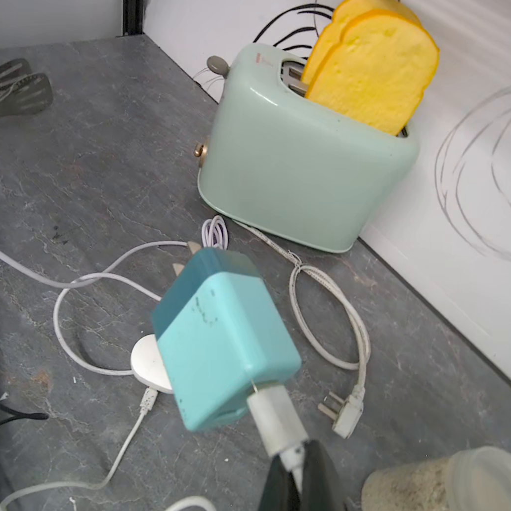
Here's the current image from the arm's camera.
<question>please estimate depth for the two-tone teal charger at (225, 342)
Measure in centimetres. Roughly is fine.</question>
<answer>10</answer>
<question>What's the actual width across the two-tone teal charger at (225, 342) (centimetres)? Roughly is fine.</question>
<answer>4</answer>
